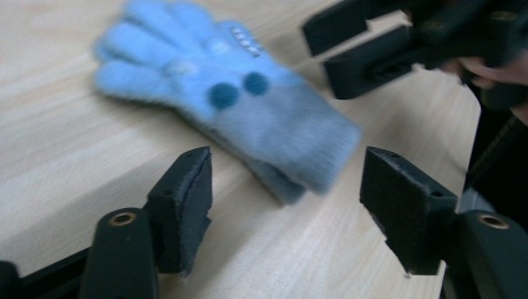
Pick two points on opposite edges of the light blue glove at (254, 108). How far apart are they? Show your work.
Real size: about 12.9 cm
Edges: (115, 25), (344, 163)
Size in the image = sqrt((344 - 115)^2 + (163 - 25)^2) = 267 px
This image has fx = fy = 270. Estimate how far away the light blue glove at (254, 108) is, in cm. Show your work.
Depth = focal length * real size / size in the image = 270 * 12.9 / 267 = 13.0 cm
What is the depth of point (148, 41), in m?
0.13
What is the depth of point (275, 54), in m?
0.20
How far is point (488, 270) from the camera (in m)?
0.05
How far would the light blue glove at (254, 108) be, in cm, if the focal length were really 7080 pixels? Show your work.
Depth = focal length * real size / size in the image = 7080 * 12.9 / 267 = 342.1 cm
